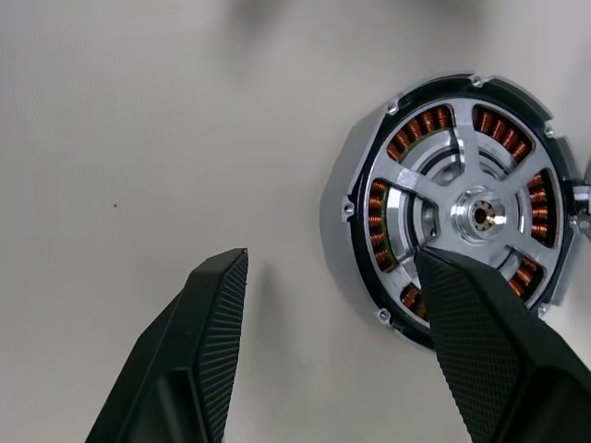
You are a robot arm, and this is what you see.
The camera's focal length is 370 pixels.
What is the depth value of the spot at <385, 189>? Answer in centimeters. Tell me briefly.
Looks like 12.2cm.
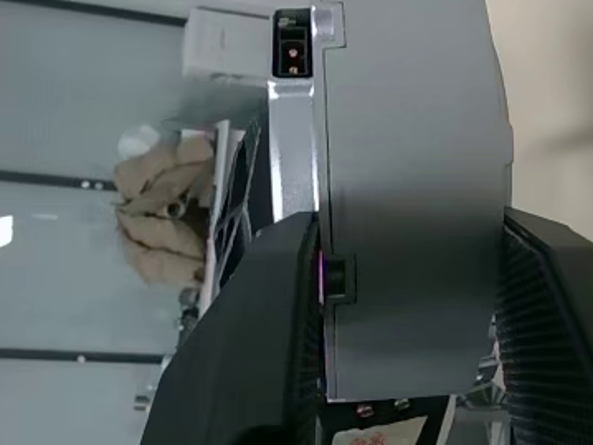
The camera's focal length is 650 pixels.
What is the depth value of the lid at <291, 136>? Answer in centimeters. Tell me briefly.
Looks like 10.7cm.
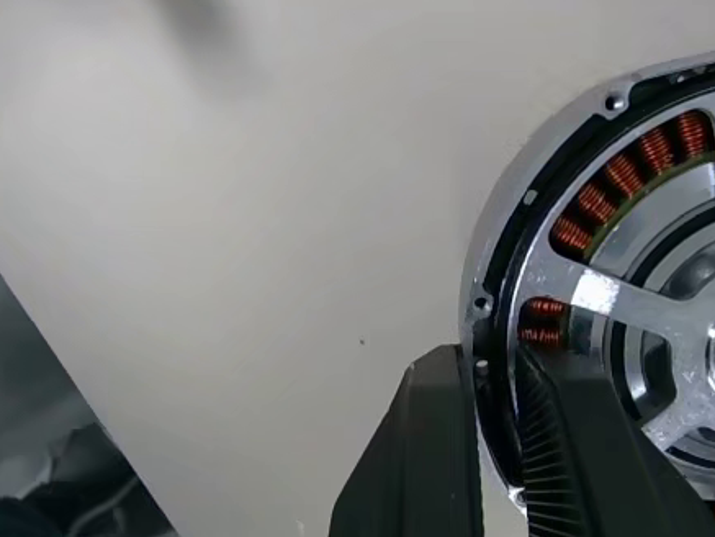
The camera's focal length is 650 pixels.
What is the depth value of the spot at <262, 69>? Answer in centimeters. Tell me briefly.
Looks like 17.4cm.
